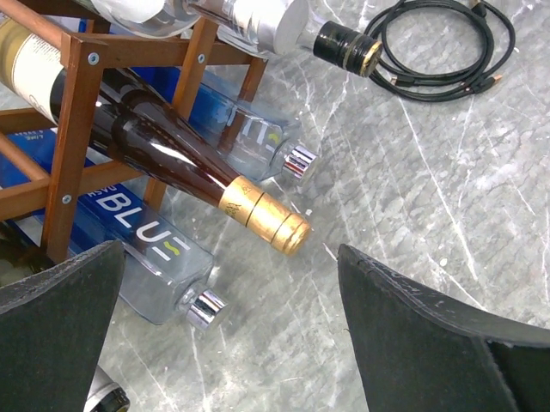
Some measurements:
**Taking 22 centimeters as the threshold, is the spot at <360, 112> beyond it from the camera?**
yes

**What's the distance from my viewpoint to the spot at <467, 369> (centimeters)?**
About 6.7 centimeters.

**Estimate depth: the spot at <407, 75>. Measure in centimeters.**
Approximately 46.1 centimeters.

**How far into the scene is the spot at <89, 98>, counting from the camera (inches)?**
9.0 inches or so.

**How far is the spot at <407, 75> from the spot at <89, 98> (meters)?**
I get 0.374 meters.

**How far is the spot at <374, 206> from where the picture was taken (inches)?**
Depth: 16.0 inches.

